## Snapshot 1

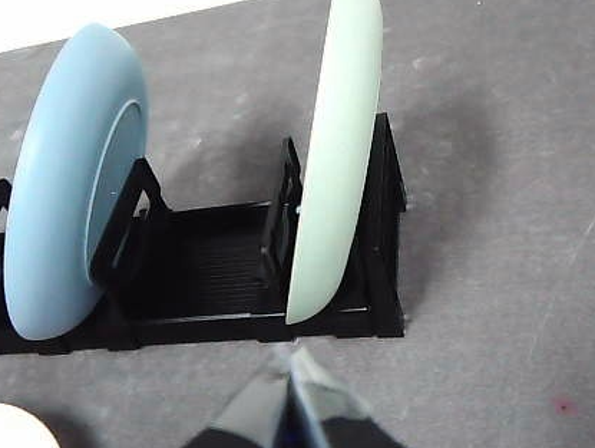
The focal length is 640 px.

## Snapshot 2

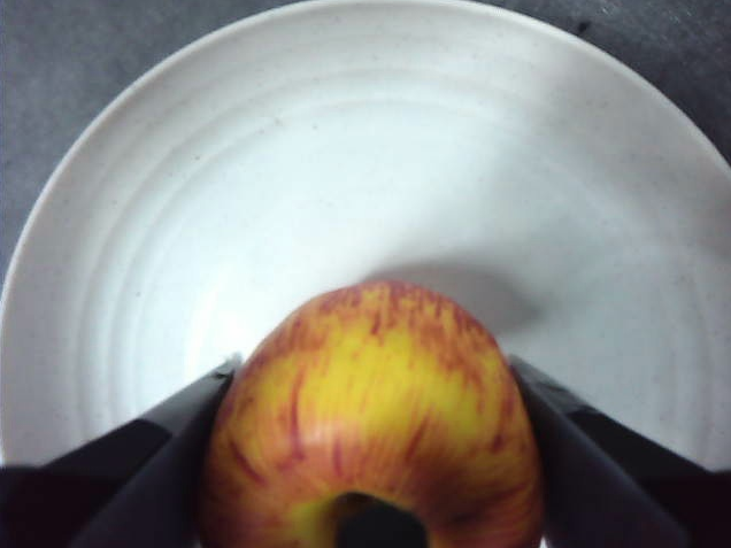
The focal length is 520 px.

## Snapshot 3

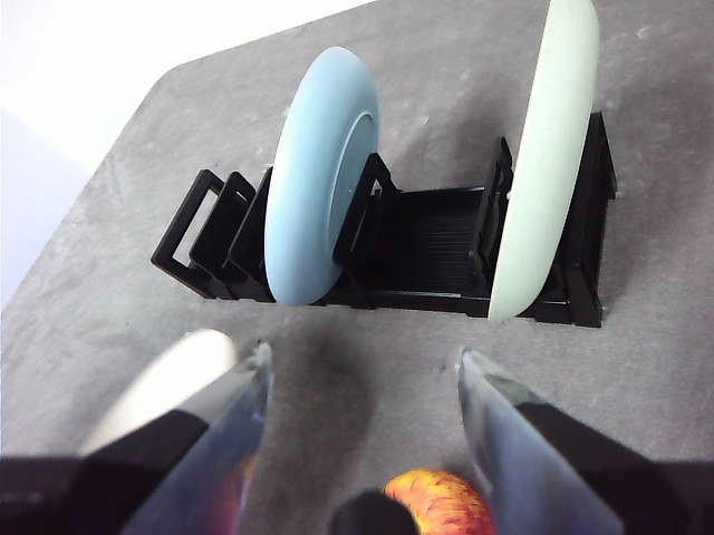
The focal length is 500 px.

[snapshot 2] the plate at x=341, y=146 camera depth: 14.0 centimeters
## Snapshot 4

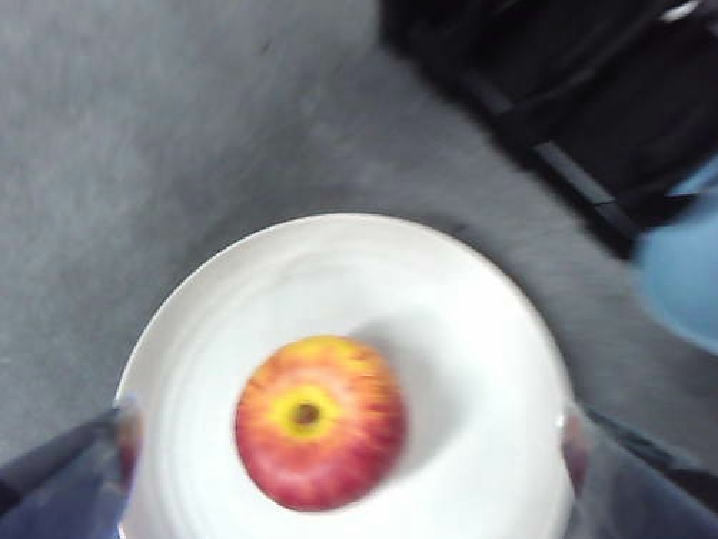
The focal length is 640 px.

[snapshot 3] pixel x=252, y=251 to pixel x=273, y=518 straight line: 22.5 centimeters
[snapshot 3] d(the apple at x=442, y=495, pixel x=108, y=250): 63.0 centimeters
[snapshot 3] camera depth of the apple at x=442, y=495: 26.5 centimeters
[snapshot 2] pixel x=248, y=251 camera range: 14.8 centimeters
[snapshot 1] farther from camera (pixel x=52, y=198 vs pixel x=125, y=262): pixel x=125, y=262
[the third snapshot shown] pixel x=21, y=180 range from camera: 93.7 centimeters
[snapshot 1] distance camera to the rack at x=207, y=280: 45.9 centimeters
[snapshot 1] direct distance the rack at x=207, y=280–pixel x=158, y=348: 5.8 centimeters
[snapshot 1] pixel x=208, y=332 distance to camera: 41.8 centimeters
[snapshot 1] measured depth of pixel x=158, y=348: 43.3 centimeters
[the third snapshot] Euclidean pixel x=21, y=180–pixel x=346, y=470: 89.9 centimeters
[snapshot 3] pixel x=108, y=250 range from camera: 72.3 centimeters
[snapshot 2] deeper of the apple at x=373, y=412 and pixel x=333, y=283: pixel x=333, y=283
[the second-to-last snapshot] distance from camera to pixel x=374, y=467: 36.0 centimeters
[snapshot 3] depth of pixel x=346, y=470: 36.9 centimeters
